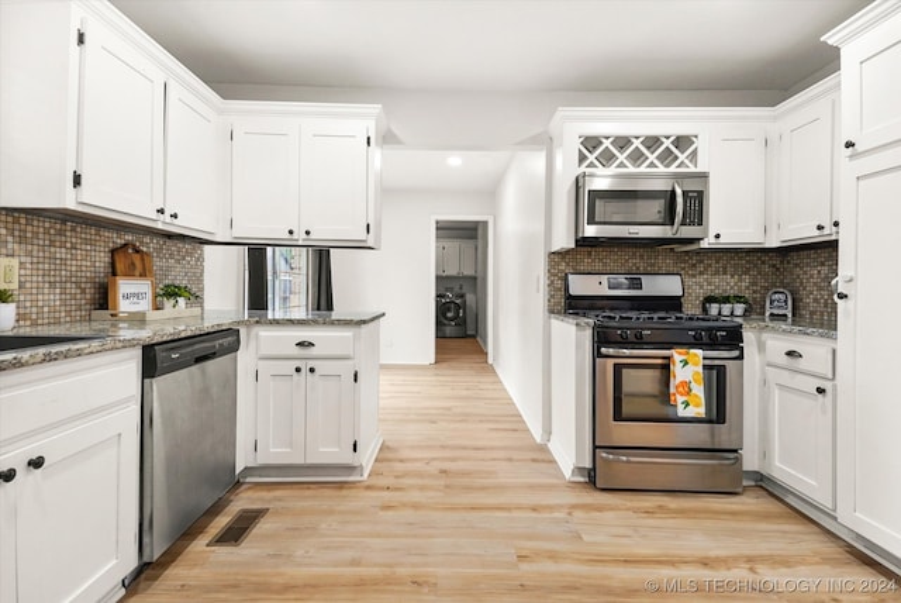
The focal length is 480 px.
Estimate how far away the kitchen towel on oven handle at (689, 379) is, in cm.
243.4
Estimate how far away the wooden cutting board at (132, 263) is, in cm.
238.3
